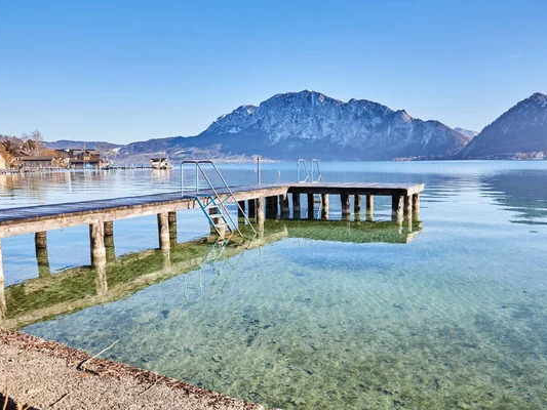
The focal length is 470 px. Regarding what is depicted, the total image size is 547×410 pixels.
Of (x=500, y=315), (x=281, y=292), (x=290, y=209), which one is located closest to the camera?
(x=500, y=315)

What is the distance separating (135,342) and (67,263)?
7.91 m

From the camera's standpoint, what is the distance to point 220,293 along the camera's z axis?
11.3 metres

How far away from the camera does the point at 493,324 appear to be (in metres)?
8.98

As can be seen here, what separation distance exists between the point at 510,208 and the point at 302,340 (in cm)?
2655

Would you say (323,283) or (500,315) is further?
(323,283)

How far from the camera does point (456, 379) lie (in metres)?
6.78

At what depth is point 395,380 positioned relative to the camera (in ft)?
22.2

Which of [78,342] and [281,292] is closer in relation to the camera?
[78,342]

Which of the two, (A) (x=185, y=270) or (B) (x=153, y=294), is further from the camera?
(A) (x=185, y=270)

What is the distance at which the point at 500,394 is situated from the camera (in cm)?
640

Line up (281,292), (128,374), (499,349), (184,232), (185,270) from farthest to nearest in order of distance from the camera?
(184,232) → (185,270) → (281,292) → (499,349) → (128,374)

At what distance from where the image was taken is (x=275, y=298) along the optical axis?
10804mm

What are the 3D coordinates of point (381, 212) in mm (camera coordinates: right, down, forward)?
(6442, 463, 27997)

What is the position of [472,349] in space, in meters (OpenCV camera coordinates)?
(3.35, 2.43, 7.87)

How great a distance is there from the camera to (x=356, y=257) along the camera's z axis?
598 inches

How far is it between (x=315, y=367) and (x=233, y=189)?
16.5m

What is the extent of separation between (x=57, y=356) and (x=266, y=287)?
735 cm

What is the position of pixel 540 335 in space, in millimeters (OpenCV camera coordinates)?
(4829, 2369, 8458)

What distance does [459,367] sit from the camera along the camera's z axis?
717 cm

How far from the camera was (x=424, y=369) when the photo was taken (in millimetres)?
7089

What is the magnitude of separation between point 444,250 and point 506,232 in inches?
232

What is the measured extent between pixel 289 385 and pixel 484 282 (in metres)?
7.61
